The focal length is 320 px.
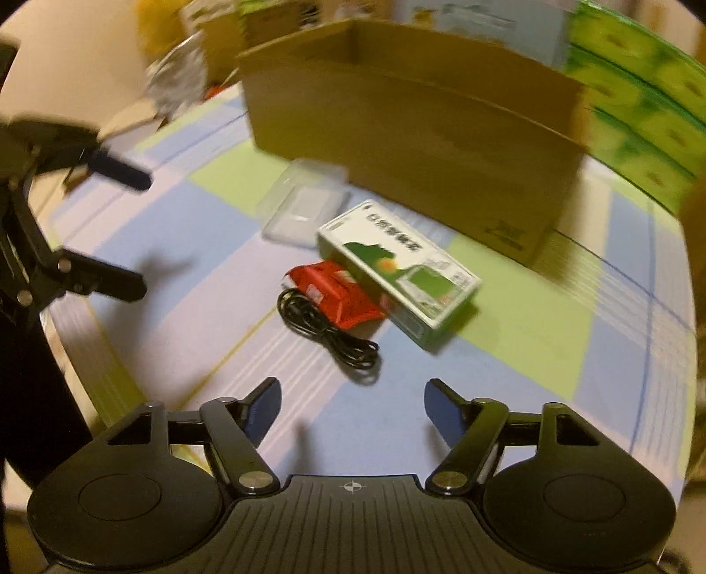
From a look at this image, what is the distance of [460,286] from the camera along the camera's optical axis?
0.700 ft

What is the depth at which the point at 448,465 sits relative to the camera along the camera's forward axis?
62 mm

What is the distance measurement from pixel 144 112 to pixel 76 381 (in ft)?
4.740

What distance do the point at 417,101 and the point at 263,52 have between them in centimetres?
20.3

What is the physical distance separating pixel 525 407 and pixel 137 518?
224mm

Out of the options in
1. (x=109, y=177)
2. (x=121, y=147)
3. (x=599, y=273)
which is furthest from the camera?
(x=121, y=147)

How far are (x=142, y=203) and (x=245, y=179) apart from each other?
128mm

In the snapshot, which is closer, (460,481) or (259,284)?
(460,481)

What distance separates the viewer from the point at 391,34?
0.332 m

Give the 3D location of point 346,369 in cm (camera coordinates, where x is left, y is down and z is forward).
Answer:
(0.4, 4.3, 21.4)

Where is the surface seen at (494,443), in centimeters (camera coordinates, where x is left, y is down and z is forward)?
(-3.5, 3.4, 7.0)

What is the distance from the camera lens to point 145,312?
0.775 ft

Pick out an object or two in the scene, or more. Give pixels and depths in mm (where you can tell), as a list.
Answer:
- open cardboard box [415, 133]: 228 mm
- coiled black cable [331, 334]
- red packet [335, 293]: 209 mm
- clear plastic case [304, 208]
- green-and-white carton [398, 269]: 220 mm

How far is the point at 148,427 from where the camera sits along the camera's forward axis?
0.072 m

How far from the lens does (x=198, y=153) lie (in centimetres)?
36.3

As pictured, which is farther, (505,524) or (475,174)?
(475,174)

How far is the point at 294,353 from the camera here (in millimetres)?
220

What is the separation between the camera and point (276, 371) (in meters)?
0.212
